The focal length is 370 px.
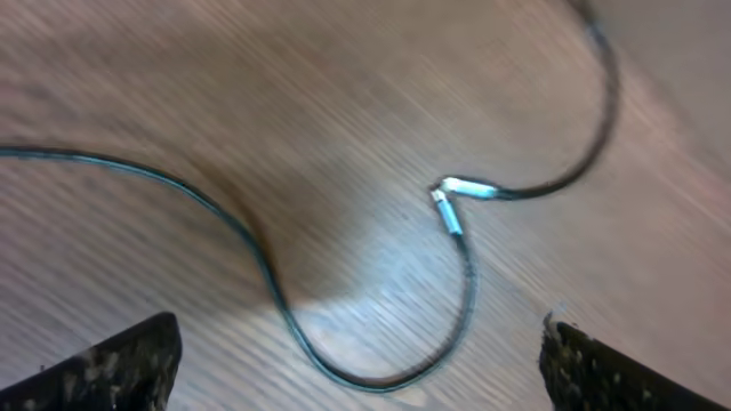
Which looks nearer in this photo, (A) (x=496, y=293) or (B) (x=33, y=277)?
(B) (x=33, y=277)

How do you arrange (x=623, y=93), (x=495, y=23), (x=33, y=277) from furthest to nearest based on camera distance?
(x=623, y=93)
(x=495, y=23)
(x=33, y=277)

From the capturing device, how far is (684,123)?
0.258 metres

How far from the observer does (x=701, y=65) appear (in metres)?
0.221

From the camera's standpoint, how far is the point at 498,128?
23.5 centimetres

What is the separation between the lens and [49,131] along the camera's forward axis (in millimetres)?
184

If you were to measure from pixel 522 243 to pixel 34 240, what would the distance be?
0.273m

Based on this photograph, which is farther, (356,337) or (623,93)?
(623,93)

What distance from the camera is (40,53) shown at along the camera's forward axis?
0.184 meters

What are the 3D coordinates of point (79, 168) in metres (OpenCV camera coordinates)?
(-0.147, -0.019, 0.187)

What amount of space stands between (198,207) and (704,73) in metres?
0.307

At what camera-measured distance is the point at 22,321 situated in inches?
7.20

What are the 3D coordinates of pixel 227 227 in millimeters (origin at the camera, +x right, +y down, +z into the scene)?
(-76, 12, 202)

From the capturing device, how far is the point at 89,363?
66 mm

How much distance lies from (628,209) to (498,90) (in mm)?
127

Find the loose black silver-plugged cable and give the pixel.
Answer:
[449, 215]

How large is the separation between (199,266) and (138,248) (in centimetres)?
3.2

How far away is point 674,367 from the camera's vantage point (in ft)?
0.876
